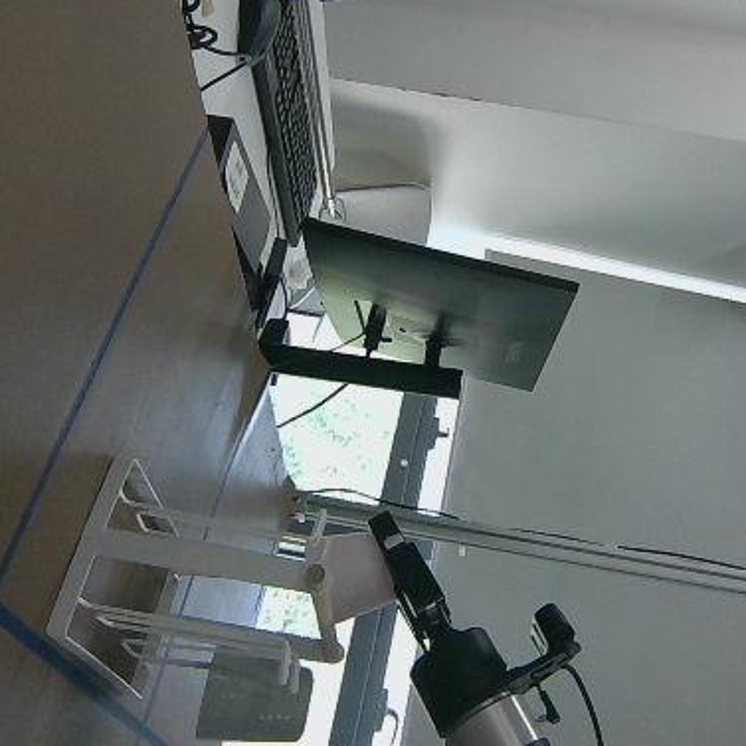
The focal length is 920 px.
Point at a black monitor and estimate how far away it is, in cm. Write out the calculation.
Location: (430, 309)
Edge pixels: (322, 299), (552, 341)
Span in pixels = sqrt((552 - 322)^2 + (341 - 299)^2) = 234 px
True span: about 30.7 cm
Distance = focal length * true span / span in pixels = 920 * 30.7 / 234 = 120.7 cm
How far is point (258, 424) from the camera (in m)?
1.10
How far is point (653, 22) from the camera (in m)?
2.50
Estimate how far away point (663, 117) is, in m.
2.35
